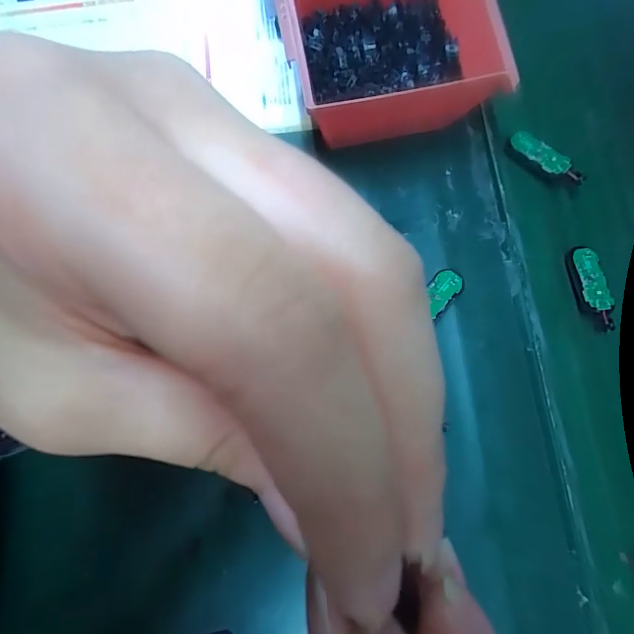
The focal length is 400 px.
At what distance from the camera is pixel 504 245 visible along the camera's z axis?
0.884ft

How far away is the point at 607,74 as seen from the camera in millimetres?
756

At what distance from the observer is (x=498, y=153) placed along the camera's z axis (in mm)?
293

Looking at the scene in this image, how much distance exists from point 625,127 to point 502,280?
0.815 m

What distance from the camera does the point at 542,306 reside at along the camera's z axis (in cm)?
27.1

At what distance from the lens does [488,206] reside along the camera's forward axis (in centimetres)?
27.4

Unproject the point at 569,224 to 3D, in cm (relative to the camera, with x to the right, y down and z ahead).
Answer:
(17.9, -6.6, 28.4)

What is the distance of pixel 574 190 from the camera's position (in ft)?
0.932

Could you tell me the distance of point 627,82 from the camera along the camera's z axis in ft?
2.506

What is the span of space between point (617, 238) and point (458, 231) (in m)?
0.116

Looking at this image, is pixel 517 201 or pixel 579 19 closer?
pixel 517 201

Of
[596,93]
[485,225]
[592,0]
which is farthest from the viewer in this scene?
[596,93]

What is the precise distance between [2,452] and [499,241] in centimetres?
28.0

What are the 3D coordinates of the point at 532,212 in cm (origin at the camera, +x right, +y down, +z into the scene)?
(15.5, -7.5, 28.7)

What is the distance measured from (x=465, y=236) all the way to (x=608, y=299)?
0.098 meters

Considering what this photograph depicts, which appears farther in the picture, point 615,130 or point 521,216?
point 615,130

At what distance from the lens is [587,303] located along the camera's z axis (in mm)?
259

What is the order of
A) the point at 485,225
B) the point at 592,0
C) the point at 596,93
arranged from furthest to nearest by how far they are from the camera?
the point at 596,93
the point at 592,0
the point at 485,225

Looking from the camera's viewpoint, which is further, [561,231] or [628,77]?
[628,77]

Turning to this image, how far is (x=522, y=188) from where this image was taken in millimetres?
289

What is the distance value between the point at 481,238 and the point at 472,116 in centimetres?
9.1

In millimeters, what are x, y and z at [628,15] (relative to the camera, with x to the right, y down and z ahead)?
(543, -525, 697)

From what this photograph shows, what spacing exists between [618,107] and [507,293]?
0.813m
